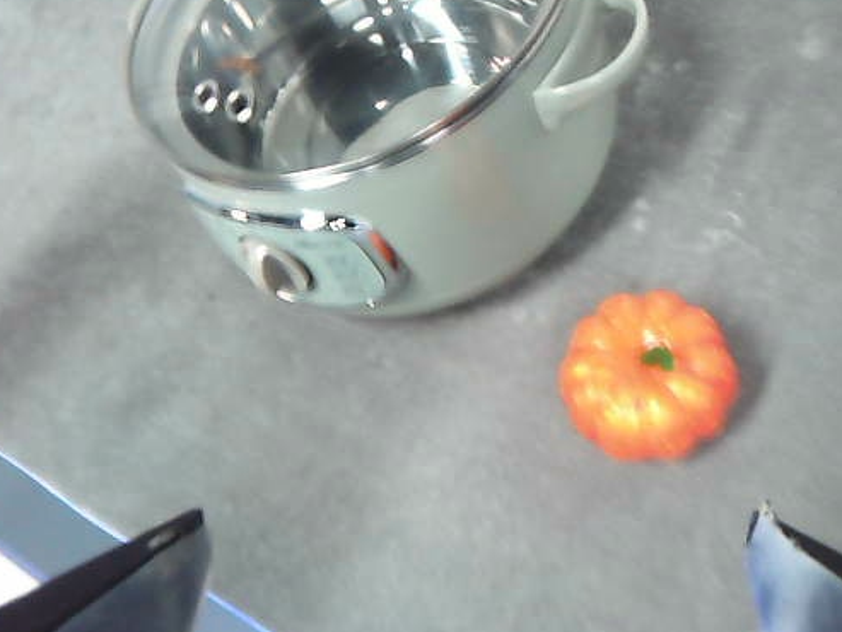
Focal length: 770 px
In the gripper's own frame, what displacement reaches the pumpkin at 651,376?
Right: 7.8 cm, then down: 5.2 cm, then forward: 21.2 cm
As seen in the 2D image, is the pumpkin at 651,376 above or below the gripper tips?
Above
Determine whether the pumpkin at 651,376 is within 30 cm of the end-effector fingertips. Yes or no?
Yes
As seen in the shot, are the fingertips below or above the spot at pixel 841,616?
Above
